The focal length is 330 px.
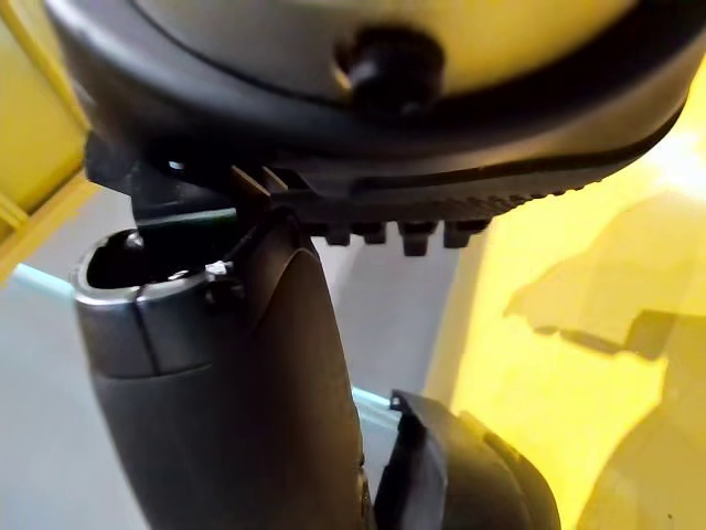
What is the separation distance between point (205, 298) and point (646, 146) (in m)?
0.086

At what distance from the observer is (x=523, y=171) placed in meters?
0.065

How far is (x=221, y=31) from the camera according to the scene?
0.146 ft

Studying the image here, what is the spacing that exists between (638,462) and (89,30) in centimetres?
20.6

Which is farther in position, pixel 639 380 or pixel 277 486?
pixel 639 380

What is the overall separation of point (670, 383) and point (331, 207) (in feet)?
0.528

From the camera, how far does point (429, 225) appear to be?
9.4 centimetres

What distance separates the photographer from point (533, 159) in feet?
0.202

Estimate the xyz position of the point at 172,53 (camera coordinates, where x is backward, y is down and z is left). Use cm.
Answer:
(-4.6, -3.0, 2.6)

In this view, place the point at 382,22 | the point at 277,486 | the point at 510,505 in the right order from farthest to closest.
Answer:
1. the point at 510,505
2. the point at 277,486
3. the point at 382,22

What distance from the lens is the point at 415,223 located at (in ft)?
0.301

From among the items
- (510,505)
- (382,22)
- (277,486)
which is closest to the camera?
(382,22)

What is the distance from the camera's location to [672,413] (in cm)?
13.2

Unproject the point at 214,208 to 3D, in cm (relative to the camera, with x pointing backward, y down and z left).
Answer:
(-6.3, -1.2, 2.7)

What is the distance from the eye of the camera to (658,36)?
0.145ft

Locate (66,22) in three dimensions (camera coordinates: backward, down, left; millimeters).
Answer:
(-47, -36, 43)

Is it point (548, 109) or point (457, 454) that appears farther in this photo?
point (457, 454)

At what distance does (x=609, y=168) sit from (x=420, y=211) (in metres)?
0.039

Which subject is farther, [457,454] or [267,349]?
[457,454]

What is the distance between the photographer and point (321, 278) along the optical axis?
83mm

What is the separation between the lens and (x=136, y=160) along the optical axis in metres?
0.061

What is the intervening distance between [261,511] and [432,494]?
75mm

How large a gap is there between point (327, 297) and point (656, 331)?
6.24 inches
